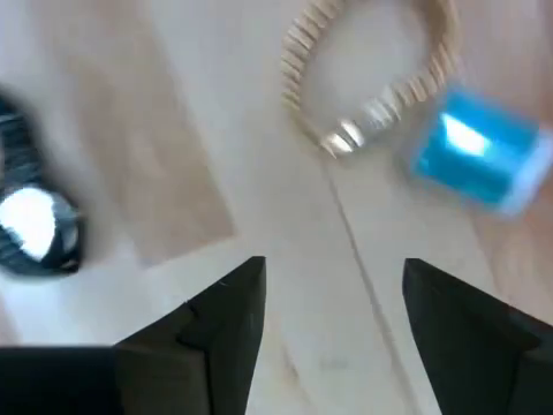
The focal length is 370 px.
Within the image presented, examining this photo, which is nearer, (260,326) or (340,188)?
(260,326)

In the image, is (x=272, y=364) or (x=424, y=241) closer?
(x=424, y=241)

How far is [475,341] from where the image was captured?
0.066 m

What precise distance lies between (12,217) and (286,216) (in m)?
0.107

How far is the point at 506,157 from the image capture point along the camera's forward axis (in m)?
0.108

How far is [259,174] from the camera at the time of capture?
15.1 cm

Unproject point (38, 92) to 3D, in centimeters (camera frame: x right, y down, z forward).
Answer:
(-10.0, -4.8, 16.4)

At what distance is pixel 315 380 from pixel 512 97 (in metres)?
0.137

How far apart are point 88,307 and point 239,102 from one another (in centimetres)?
11.6

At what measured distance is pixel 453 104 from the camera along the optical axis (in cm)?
11.6

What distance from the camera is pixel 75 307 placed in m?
0.176

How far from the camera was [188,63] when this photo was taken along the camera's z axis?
14.9cm

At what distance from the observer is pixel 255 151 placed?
15.0cm

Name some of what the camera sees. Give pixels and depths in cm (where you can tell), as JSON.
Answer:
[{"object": "thin gold-coloured bracelet", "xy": [363, 69]}, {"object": "little blue plug", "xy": [482, 137], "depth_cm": 11.0}]

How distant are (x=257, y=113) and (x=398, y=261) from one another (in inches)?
3.16

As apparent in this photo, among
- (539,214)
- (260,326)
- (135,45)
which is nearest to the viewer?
(260,326)

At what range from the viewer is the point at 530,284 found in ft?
0.448

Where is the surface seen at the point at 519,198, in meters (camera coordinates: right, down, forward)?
(0.076, -0.003, 0.112)
